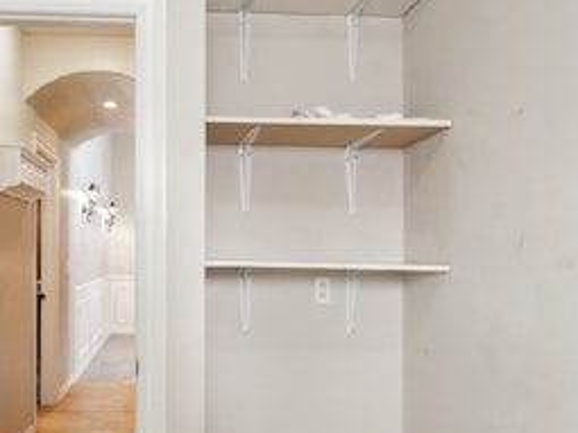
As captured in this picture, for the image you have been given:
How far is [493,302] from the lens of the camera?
1.92 m

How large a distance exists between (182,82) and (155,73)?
0.09 meters

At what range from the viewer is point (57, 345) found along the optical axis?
468cm

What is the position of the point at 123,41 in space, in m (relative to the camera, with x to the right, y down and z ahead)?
(-1.14, -1.16, 3.79)

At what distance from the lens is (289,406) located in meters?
2.44

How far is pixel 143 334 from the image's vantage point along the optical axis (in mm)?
1714

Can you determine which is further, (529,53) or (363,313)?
(363,313)

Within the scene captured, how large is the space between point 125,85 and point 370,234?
235 cm

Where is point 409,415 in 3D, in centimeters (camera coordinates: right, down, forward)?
(47, 84, 248)

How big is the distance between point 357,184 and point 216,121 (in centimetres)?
80

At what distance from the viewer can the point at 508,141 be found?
1889 mm

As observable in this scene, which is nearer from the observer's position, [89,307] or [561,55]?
[561,55]

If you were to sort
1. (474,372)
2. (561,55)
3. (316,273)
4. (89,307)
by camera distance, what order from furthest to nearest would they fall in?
(89,307), (316,273), (474,372), (561,55)

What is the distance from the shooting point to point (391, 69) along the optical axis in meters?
2.63

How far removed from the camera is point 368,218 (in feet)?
8.43

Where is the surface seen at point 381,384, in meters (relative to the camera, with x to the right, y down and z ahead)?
(0.37, 0.73, 2.53)

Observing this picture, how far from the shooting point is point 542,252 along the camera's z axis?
171 cm

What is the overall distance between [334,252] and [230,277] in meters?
0.46

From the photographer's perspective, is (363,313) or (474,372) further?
(363,313)

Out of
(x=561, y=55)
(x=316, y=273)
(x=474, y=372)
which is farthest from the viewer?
(x=316, y=273)

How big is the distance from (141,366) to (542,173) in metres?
1.27

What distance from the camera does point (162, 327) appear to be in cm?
171

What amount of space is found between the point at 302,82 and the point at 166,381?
1418mm
